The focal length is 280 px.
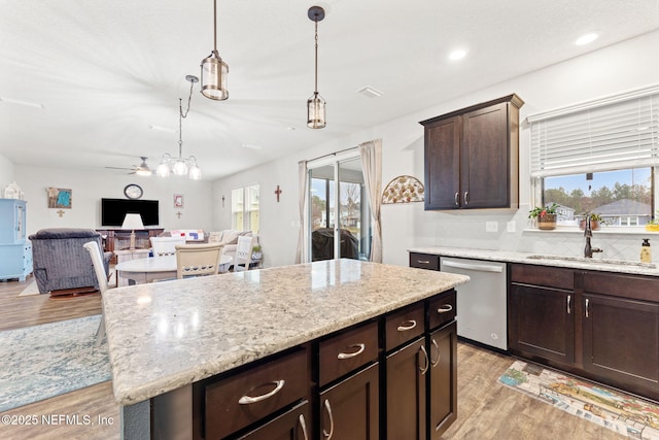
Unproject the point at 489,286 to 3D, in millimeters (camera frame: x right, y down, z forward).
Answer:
(1450, 606, 2568)

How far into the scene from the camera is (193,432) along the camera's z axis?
67 centimetres

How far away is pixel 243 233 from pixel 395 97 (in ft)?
17.0

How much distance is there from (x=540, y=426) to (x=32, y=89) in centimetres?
546

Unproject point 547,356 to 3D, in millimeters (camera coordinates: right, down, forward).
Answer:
(1749, 1091, 2277)

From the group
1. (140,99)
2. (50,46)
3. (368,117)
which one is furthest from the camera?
(368,117)

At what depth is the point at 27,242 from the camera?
19.4 feet

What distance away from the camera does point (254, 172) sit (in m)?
7.46

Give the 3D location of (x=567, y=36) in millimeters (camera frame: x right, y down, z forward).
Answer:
(1932, -1486, 2299)

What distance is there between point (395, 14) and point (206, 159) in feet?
18.3

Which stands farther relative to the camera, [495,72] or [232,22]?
[495,72]

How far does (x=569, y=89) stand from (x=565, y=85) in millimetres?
57

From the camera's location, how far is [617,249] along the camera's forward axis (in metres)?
2.37

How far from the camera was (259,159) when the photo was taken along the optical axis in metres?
6.60

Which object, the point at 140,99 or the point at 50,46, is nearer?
the point at 50,46

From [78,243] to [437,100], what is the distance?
18.7 ft

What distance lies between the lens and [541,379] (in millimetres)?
2193

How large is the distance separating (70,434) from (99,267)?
4.44 ft

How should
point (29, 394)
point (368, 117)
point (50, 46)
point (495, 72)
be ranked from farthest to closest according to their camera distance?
point (368, 117) → point (495, 72) → point (50, 46) → point (29, 394)

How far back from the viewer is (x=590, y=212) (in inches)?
102

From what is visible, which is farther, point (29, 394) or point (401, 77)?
point (401, 77)

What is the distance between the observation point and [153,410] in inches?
25.9

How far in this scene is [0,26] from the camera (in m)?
2.12
